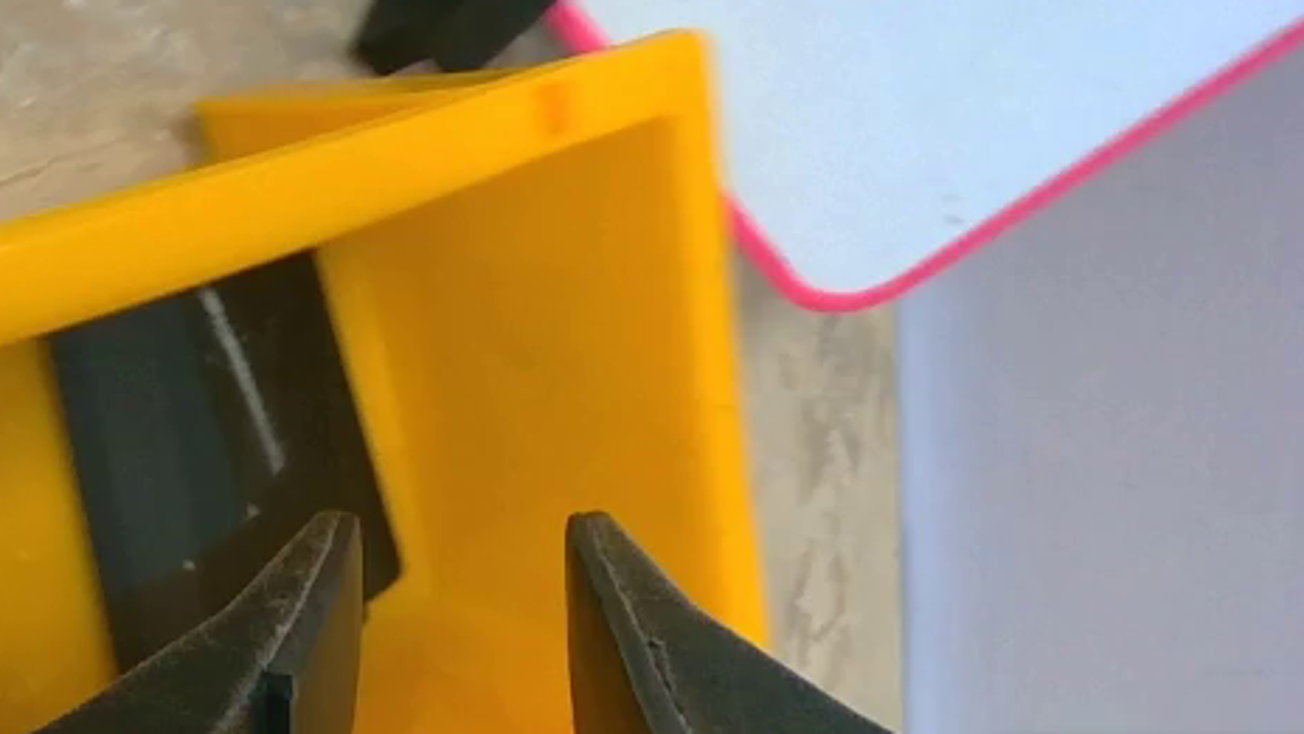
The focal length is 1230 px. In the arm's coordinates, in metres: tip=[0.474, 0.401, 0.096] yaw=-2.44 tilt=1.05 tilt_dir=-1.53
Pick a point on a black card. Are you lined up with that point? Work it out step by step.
Black card: pixel (172, 451)
Where the gripper would land if lowered vertically: (132, 456)
Error right in the picture ~ 0.008 m
Error up in the picture ~ 0.000 m
Picture right, in the arm's axes = (cos(yaw), sin(yaw)) = (cos(-2.44), sin(-2.44)) = (-0.764, -0.645)
Picture up, in the arm's axes = (-sin(yaw), cos(yaw)) = (0.645, -0.764)
Move = error right * picture right + error up * picture up = 0.008 * (-0.764, -0.645) + 0.000 * (0.645, -0.764) = (-0.006, -0.005) m
Goal = tip + move = (0.474, 0.401) + (-0.006, -0.005) = (0.468, 0.396) m
Length of the move = sqrt((-0.006)**2 + (-0.005)**2) = 0.008 m
Lined up (within 0.02 m)? 0.008 < 0.02, so yes
